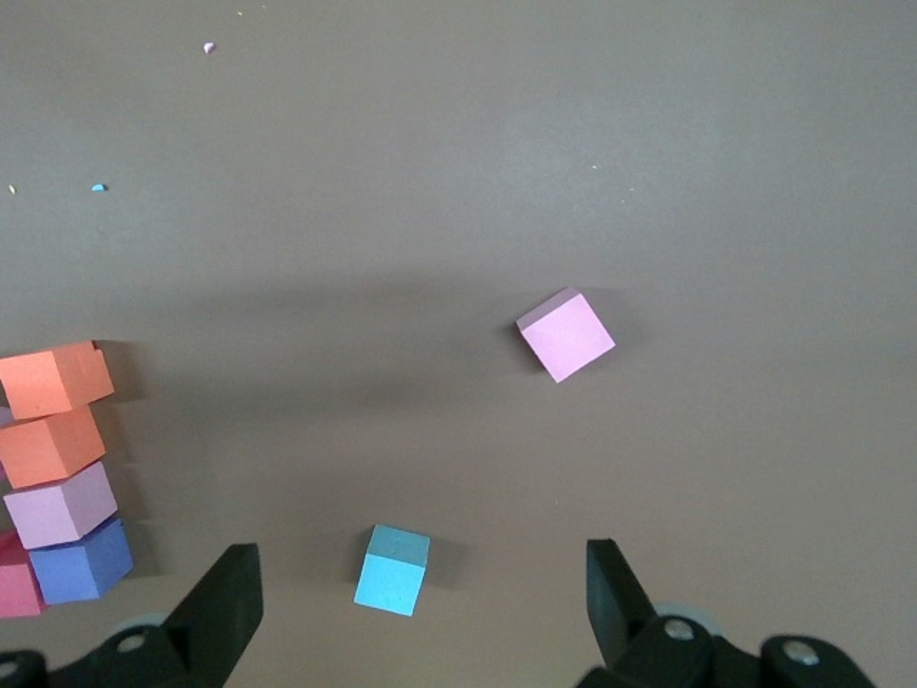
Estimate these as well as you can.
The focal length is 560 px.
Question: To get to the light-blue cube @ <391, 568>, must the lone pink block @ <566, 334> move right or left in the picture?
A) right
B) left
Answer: B) left

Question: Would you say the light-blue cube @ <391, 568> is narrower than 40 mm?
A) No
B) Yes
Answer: A) No

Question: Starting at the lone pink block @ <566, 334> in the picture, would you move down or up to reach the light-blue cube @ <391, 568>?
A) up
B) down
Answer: B) down

